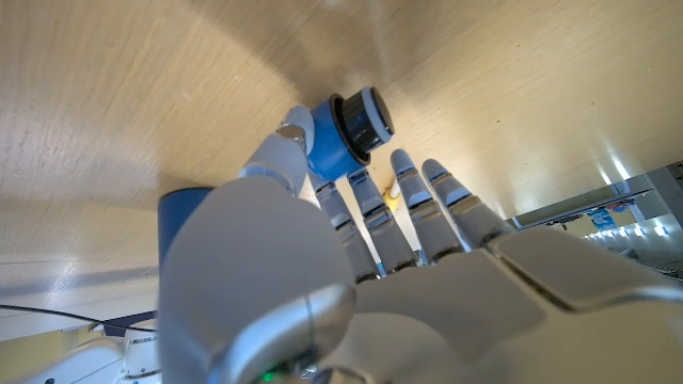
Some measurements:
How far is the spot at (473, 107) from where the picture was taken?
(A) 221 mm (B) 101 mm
(A)
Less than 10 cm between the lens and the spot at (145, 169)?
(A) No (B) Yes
(A)
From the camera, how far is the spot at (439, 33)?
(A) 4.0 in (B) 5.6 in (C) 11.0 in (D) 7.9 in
(B)
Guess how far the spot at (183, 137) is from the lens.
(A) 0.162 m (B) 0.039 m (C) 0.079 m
(A)
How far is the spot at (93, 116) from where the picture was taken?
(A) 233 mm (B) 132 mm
(B)
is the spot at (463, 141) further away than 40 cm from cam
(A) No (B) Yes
(A)
